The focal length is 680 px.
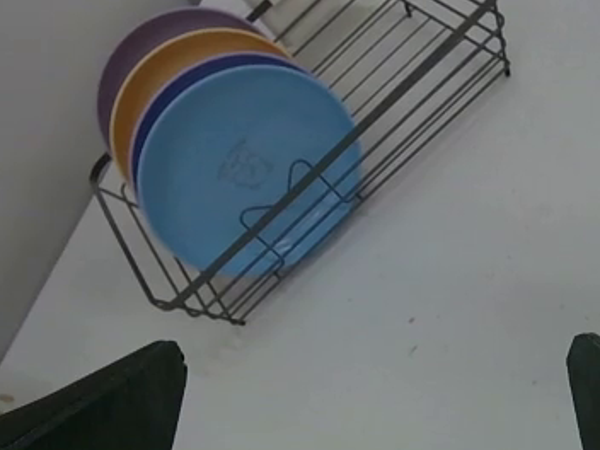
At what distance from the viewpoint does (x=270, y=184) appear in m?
0.611

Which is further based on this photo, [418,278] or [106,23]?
[106,23]

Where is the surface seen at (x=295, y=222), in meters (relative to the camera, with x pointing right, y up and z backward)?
(-0.002, 0.002, -0.603)

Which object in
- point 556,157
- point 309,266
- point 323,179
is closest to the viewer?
point 556,157

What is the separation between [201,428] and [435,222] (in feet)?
0.943

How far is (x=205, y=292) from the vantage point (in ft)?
2.343

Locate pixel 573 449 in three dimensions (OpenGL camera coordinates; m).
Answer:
(0.189, -0.156, -0.438)

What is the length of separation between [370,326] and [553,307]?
0.160 m

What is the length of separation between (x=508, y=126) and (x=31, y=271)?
690 millimetres

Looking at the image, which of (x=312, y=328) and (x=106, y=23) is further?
(x=106, y=23)

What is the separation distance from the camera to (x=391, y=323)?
57.4 centimetres

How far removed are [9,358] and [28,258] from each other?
0.172 meters

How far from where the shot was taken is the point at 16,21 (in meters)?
0.941

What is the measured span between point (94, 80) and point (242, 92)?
0.544 m

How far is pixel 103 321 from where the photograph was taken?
788mm

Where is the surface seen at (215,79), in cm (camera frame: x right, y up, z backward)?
(-6.4, 11.4, -55.1)

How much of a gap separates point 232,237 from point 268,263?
1.78 inches

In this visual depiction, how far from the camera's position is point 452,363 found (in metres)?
0.522

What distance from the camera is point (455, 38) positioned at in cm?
55.3

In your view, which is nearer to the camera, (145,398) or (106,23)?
(145,398)

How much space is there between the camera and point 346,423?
1.803 feet

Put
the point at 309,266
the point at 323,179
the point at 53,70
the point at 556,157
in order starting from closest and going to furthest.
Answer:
the point at 556,157, the point at 323,179, the point at 309,266, the point at 53,70

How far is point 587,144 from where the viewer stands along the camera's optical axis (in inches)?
21.75
